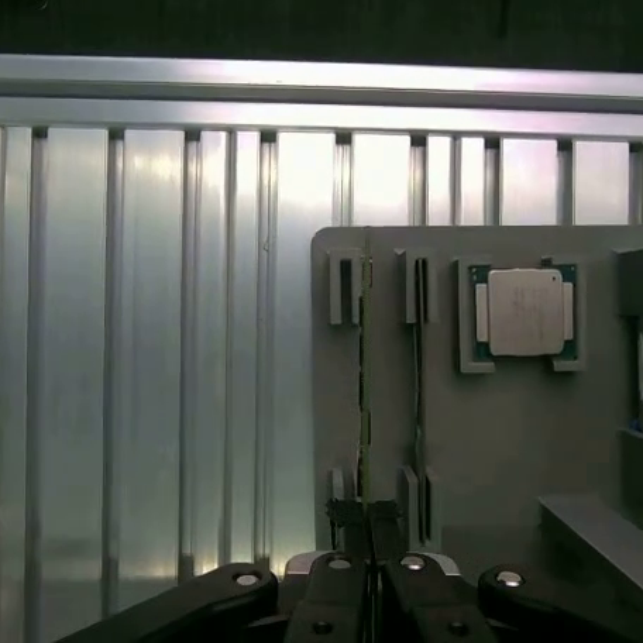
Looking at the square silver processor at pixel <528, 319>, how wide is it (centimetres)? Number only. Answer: 3.8
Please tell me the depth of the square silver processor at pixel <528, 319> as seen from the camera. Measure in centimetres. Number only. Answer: 27.4
